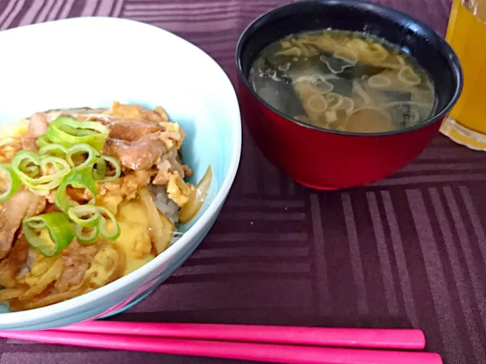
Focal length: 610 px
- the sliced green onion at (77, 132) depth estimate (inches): 12
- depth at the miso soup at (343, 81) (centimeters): 33
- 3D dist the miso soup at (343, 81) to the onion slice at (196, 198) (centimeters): 10
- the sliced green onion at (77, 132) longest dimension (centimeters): 3
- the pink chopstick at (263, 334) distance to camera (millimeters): 268
